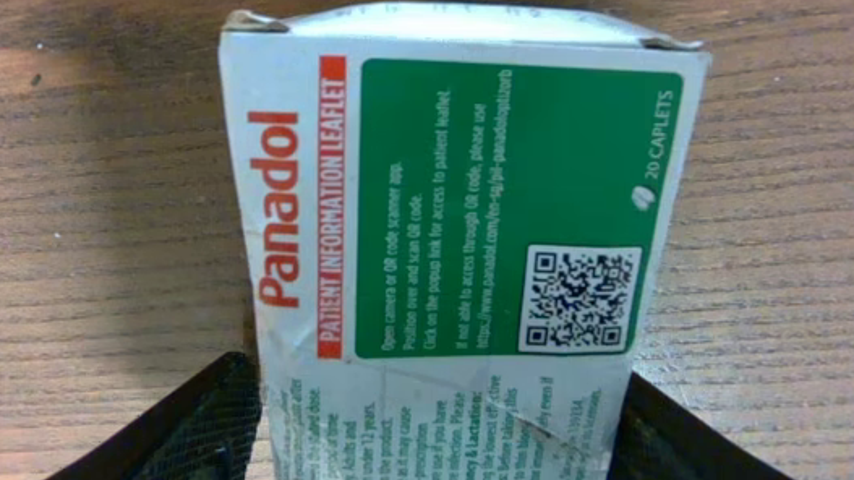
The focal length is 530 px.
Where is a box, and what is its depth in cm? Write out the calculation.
Position in the image: (461, 133)
Edges: (247, 242), (663, 242)
Apparent size = 663 − 247 = 416 px
Actual size ≈ 5.1 cm
Depth = focal length × actual size / apparent size = 530 × 5.1 / 416 = 6.5 cm
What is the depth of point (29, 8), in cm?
8.4
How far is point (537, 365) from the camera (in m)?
0.069
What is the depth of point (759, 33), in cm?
8.4
